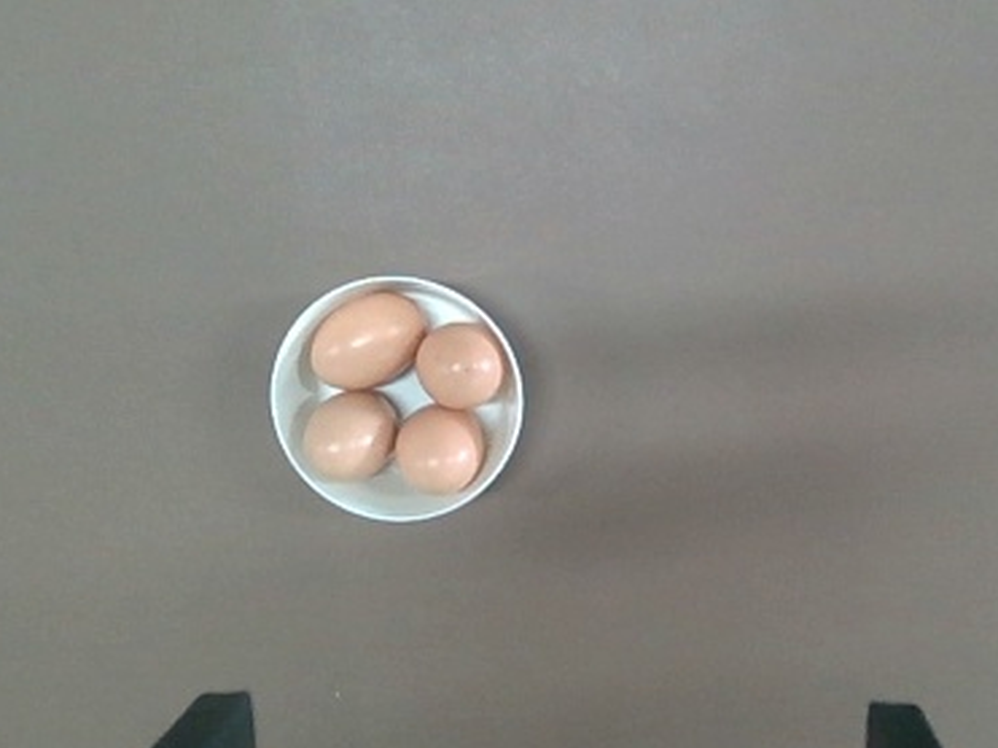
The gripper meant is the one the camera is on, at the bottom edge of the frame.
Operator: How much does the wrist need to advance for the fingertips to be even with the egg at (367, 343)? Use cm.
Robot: 33.9cm
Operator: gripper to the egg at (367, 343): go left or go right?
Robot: left
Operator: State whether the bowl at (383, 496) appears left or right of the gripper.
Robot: left
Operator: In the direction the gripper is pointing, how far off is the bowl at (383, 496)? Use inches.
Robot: 13.5in
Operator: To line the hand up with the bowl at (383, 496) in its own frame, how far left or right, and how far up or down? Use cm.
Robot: left 11.1cm, down 5.4cm
